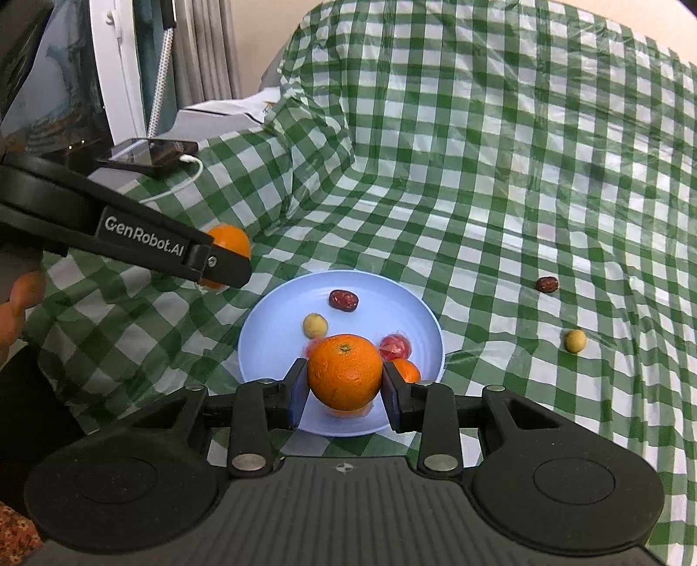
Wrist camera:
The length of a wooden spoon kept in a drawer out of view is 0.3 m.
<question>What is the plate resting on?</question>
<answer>a green and white checkered cloth</answer>
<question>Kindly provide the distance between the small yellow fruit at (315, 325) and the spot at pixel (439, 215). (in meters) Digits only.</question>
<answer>0.298</answer>
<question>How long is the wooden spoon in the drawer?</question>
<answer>0.3 m</answer>
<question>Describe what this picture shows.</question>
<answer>A black gripper holds an orange over a pale plate of small fruits on a green and white checkered cloth, with part of a robot arm at the left.</answer>
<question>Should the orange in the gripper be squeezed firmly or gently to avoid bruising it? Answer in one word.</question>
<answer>gently</answer>
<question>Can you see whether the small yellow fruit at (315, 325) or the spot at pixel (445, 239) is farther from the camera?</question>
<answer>spot at pixel (445, 239)</answer>
